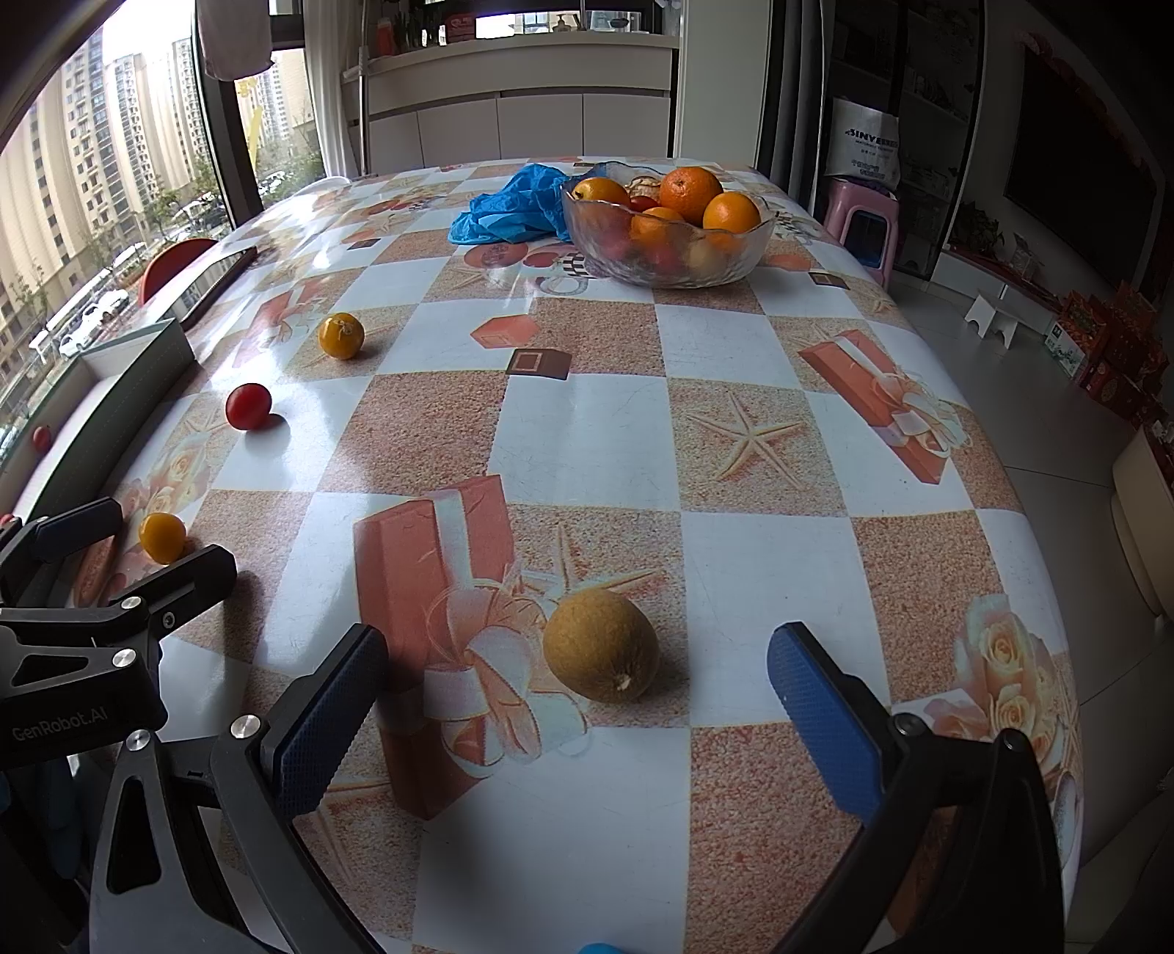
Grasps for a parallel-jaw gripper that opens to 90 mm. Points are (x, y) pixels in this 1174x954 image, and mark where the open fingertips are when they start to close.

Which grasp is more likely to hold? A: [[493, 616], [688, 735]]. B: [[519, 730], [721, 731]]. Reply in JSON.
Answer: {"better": "A", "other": "slips"}

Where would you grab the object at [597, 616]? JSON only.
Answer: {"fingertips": [[504, 645], [695, 668]]}

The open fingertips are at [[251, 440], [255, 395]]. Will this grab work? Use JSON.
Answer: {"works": true}

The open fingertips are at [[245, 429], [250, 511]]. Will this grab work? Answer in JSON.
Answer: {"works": false, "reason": "finger_hits_object"}

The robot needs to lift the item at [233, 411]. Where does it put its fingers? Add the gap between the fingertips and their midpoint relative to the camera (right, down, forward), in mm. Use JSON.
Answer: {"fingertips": [[248, 462], [264, 377]], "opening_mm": 63, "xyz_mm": [-148, -40, 168]}

